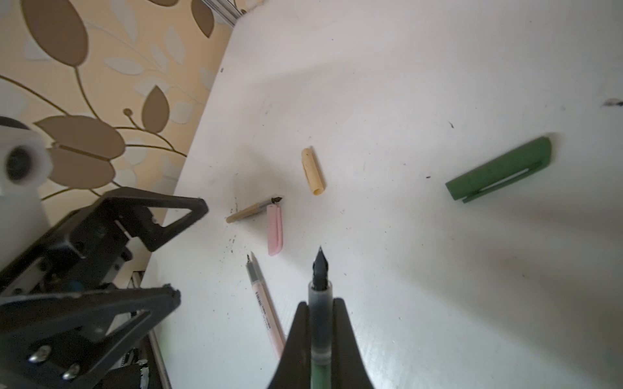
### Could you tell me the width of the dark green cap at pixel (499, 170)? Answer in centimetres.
1.8cm.

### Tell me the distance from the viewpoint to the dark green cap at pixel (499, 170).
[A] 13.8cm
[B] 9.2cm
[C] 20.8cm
A

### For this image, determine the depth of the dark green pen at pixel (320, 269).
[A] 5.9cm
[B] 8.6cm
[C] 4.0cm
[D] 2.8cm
B

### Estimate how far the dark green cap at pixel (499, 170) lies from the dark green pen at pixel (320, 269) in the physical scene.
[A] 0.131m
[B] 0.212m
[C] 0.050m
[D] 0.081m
A

